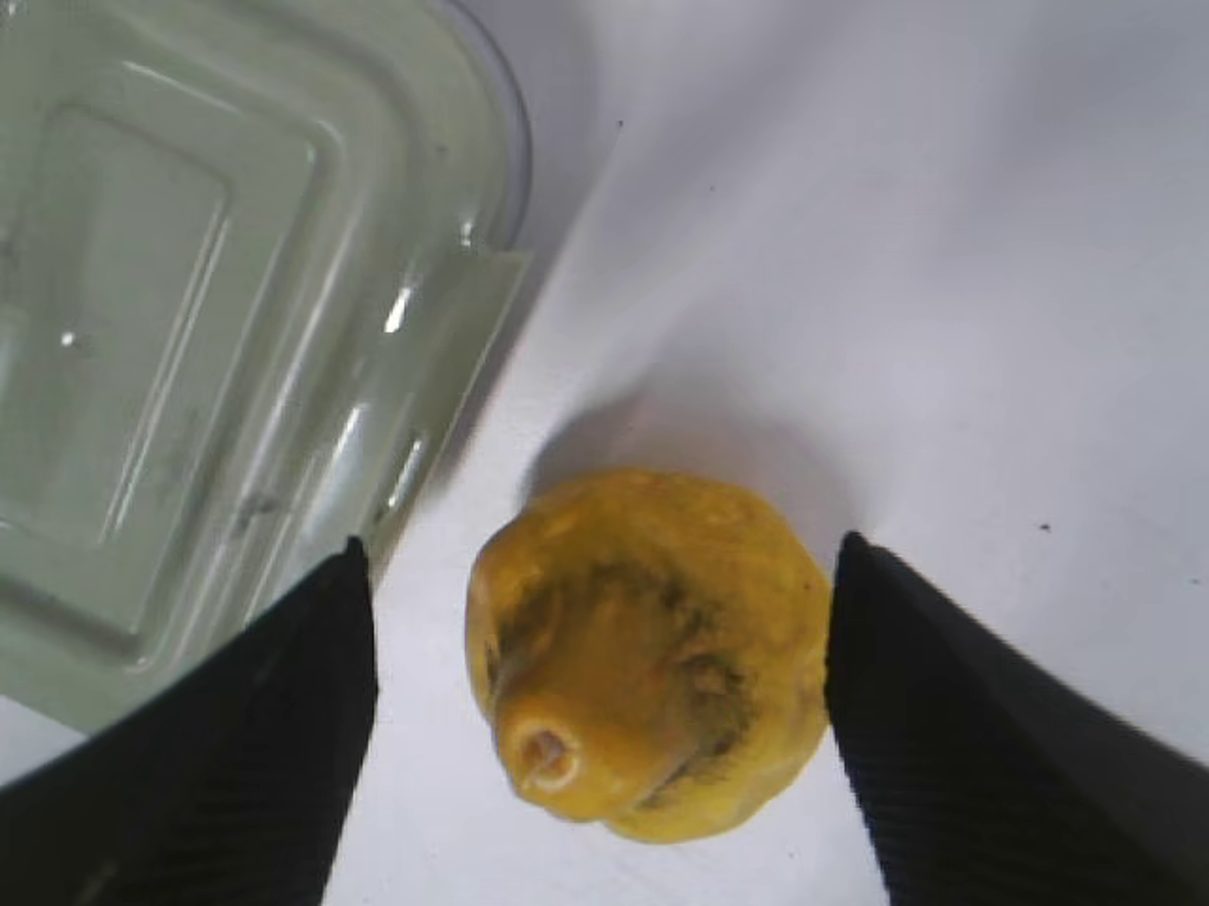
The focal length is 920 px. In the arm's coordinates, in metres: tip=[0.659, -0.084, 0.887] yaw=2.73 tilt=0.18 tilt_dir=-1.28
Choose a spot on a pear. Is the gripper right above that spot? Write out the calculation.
Pear: pixel (652, 654)
Going straight down, the gripper lands at: (640, 411)
Error right in the picture ~ 0.006 m
Error up in the picture ~ -0.026 m
Picture right, in the arm's axes = (cos(yaw), sin(yaw)) = (cos(2.73), sin(2.73)) = (-0.916, 0.400)
Picture up, in the arm's axes = (-sin(yaw), cos(yaw)) = (-0.400, -0.916)
Move = error right * picture right + error up * picture up = 0.006 * (-0.916, 0.400) + (-0.026) * (-0.400, -0.916) = (0.005, 0.026) m
New position = tip + move = (0.659, -0.084) + (0.005, 0.026) = (0.664, -0.058) m
Distance to move = sqrt(0.005**2 + 0.026**2) = 0.026 m
Lined up (within 0.02 m)? 0.026 >= 0.02, so no
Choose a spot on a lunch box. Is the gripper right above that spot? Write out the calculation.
Lunch box: pixel (210, 321)
Going straight down, the gripper lands at: (640, 411)
Error right in the picture ~ -0.098 m
Error up in the picture ~ 0.019 m
Picture right, in the arm's axes = (cos(yaw), sin(yaw)) = (cos(2.73), sin(2.73)) = (-0.916, 0.400)
Picture up, in the arm's axes = (-sin(yaw), cos(yaw)) = (-0.400, -0.916)
Move = error right * picture right + error up * picture up = -0.098 * (-0.916, 0.400) + 0.019 * (-0.400, -0.916) = (0.082, -0.057) m
New position = tip + move = (0.659, -0.084) + (0.082, -0.057) = (0.741, -0.141) m
Distance to move = sqrt(0.082**2 + (-0.057)**2) = 0.100 m
Lined up (within 0.02 m)? 0.100 >= 0.02, so no
